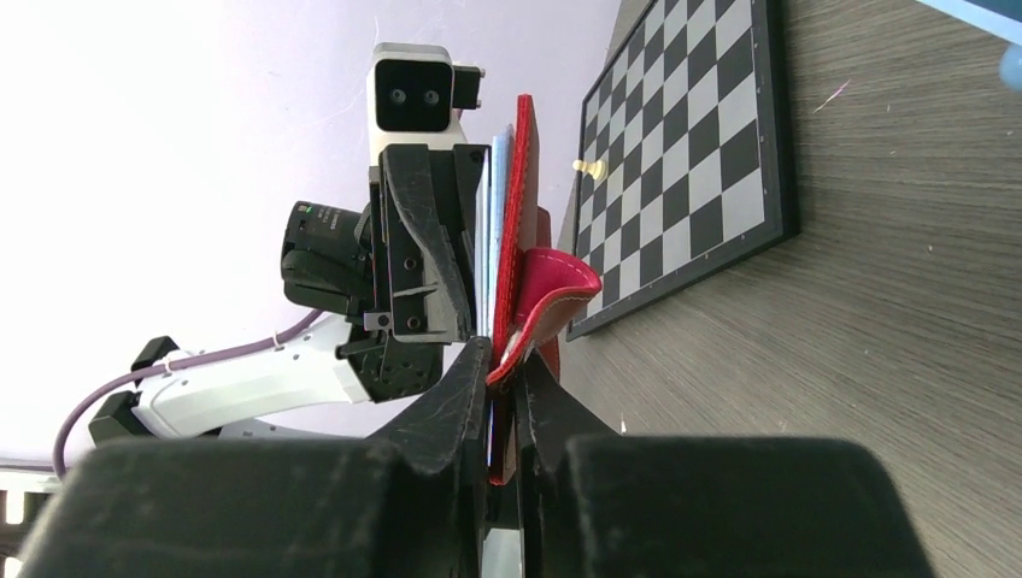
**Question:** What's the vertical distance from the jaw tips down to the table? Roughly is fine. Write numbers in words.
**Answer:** one hundred eighty-six millimetres

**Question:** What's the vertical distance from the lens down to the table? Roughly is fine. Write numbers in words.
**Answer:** two hundred twenty-two millimetres

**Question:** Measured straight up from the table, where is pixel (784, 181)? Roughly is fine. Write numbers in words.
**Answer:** sixteen millimetres

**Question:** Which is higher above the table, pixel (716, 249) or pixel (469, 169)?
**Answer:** pixel (469, 169)

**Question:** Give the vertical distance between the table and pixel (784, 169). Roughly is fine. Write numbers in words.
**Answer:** fifteen millimetres

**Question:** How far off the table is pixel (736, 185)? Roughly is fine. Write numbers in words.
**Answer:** twenty millimetres

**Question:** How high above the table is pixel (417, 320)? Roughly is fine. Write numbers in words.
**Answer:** two hundred three millimetres

